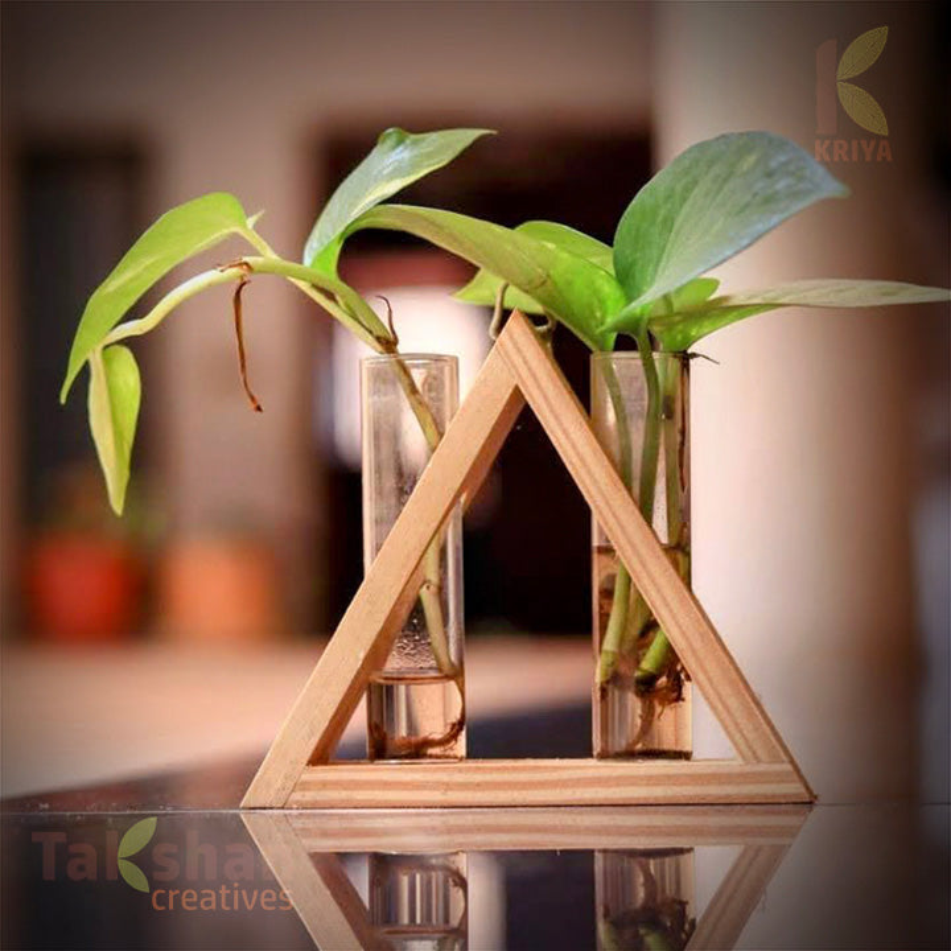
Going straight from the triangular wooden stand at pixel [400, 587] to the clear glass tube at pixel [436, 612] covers 2 centimetres.
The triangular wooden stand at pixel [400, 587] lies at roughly 57 centimetres from the camera.
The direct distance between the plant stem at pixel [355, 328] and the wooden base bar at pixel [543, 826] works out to 14 centimetres.
